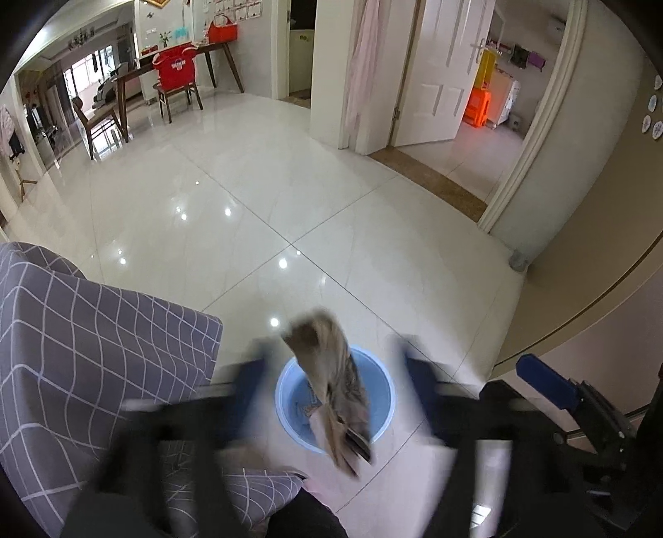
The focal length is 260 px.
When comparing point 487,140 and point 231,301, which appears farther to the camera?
point 487,140

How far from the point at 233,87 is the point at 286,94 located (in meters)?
0.828

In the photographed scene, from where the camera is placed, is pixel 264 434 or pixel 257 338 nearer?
pixel 264 434

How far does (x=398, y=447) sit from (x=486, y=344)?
50.3cm

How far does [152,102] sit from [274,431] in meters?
4.253

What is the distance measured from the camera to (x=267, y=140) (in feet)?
4.937

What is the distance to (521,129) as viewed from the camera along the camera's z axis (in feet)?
8.049

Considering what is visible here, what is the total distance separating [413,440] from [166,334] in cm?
71.3

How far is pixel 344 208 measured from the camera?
1.145 metres

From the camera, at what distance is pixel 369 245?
1.031 metres

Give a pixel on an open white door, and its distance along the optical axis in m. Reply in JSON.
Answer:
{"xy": [435, 69], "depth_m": 1.127}

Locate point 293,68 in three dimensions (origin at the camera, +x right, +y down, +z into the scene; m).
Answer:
(-0.384, -2.060, 1.873)

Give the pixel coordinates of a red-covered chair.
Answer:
(175, 78)

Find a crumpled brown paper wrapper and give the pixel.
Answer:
[331, 380]

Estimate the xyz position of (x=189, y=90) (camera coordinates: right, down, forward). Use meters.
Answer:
(-1.560, -2.038, 1.900)

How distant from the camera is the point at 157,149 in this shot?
1472mm

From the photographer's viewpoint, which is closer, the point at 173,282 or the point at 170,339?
the point at 170,339

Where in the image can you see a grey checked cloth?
(82, 351)

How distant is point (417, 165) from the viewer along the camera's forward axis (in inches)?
57.33

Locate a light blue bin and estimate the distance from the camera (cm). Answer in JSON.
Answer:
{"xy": [379, 392], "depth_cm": 54.7}

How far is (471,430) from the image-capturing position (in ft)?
0.237

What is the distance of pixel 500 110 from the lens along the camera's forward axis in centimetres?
201.5
